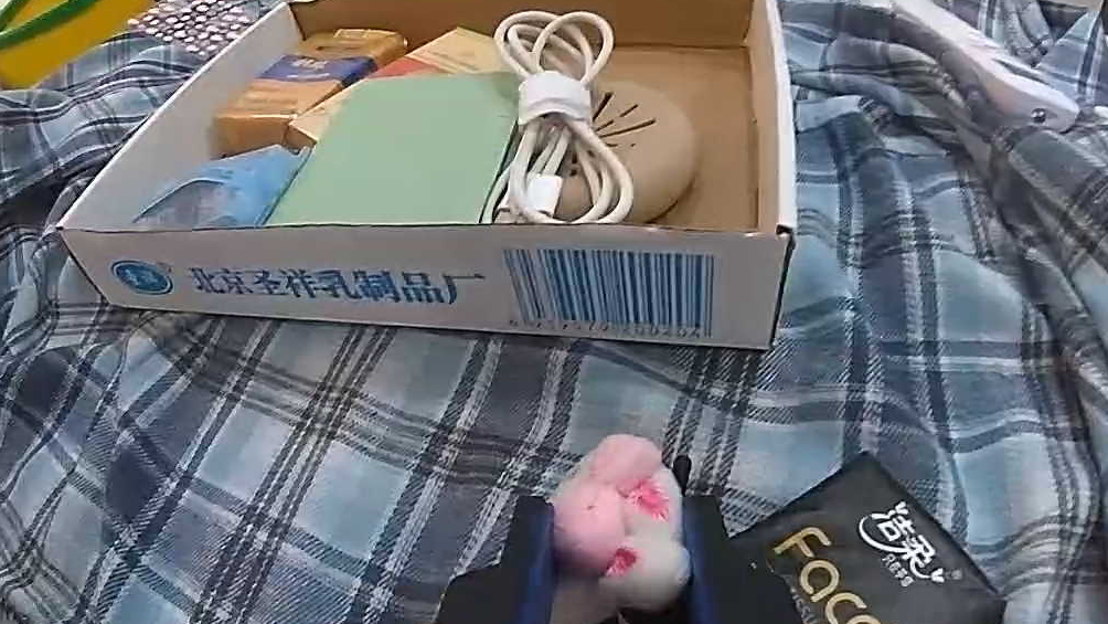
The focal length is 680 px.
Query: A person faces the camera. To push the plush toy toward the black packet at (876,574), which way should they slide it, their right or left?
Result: left
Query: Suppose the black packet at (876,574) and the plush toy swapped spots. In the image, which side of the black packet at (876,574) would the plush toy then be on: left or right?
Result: right
